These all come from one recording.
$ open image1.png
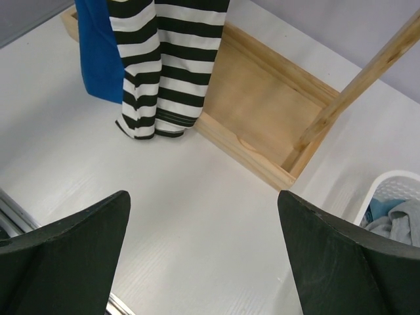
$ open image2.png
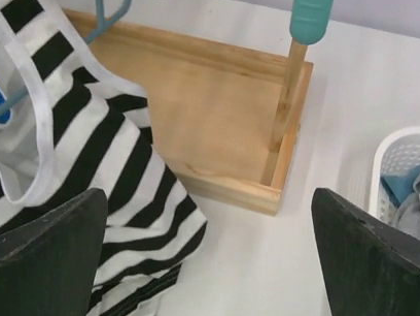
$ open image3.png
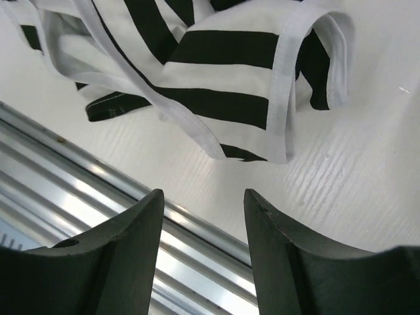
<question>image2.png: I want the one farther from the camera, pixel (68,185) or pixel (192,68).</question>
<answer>pixel (192,68)</answer>
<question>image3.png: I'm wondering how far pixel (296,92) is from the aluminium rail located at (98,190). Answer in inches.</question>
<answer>about 8.2 inches</answer>
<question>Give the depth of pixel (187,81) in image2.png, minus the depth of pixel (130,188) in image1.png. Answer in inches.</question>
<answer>7.8 inches</answer>
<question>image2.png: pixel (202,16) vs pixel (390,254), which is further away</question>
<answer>pixel (202,16)</answer>
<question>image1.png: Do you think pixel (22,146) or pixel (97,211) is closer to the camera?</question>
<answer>pixel (97,211)</answer>
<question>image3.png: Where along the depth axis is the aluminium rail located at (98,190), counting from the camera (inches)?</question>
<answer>about 10.3 inches</answer>
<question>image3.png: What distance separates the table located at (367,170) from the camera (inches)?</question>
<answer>about 8.2 inches</answer>
